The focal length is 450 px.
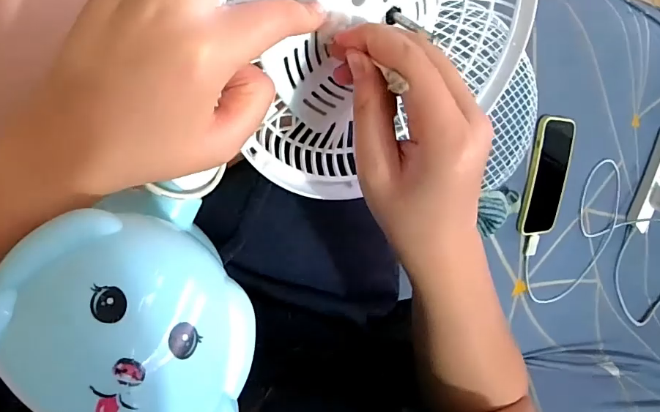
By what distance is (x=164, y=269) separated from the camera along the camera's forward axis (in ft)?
0.523

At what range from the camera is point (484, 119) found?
0.203 m

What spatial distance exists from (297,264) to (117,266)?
188 millimetres

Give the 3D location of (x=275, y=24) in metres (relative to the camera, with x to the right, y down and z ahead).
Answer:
(-0.019, -0.070, 0.165)

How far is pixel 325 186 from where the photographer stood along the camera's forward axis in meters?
0.278

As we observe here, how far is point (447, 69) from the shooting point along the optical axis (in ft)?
0.641

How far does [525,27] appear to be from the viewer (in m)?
0.278

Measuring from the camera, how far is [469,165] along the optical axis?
197mm

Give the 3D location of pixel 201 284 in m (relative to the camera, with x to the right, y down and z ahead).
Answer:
(-0.049, 0.031, 0.169)

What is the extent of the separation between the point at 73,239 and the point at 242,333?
80 mm

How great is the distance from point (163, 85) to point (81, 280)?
0.076m

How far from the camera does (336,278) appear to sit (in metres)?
0.342

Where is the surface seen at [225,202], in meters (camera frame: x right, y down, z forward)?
(-0.070, -0.002, 0.298)

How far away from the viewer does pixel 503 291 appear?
58.3cm

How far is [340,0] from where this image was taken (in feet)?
0.697
